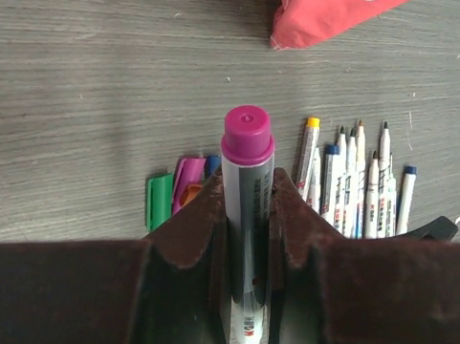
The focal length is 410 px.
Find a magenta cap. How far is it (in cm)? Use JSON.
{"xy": [247, 141], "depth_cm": 8.2}
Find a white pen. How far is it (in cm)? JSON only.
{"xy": [371, 204], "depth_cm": 36.0}
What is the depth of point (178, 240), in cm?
7.9
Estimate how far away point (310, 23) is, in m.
0.211
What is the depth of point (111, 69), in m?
0.238
